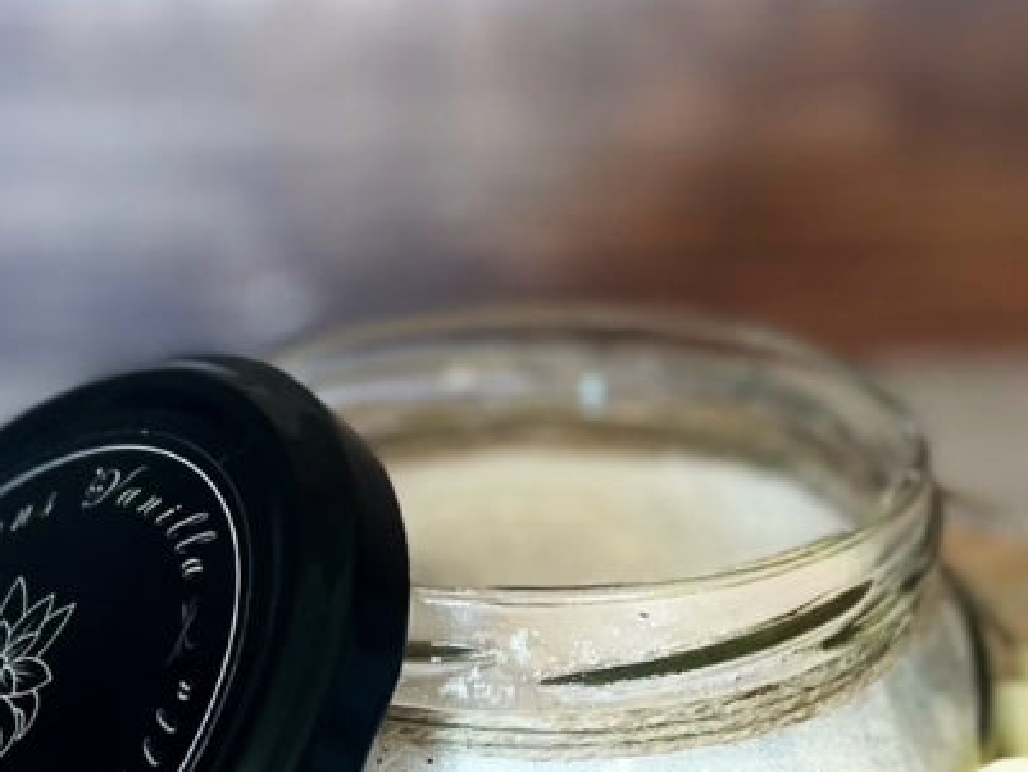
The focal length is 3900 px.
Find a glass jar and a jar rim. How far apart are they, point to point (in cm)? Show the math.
Glass jar: pixel (626, 670), depth: about 37.8 cm
Jar rim: pixel (642, 406), depth: about 46.3 cm
Offset across the image: about 3.3 cm
Depth offset = 46.3 - 37.8 = 8.5 cm
Total distance = sqrt(offset across the image^2 + depth offset^2) = sqrt(3.3^2 + 8.5^2) = 9.1 cm
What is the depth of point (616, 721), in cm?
38.1
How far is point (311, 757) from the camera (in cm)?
36.4
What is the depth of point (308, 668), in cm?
36.6
